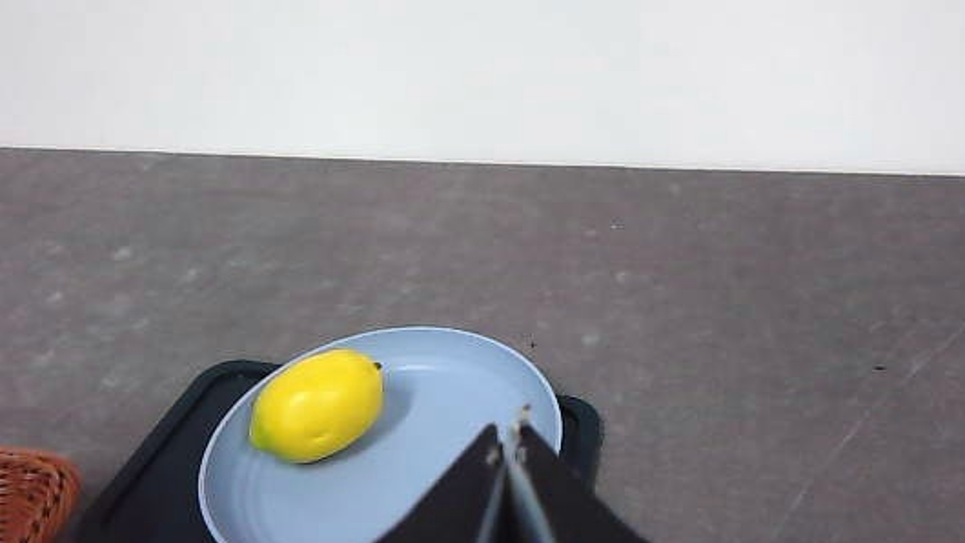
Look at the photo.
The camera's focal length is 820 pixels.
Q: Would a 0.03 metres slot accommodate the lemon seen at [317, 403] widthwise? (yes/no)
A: No
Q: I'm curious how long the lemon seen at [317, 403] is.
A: 0.079 metres
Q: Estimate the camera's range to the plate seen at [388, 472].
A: 0.463 metres
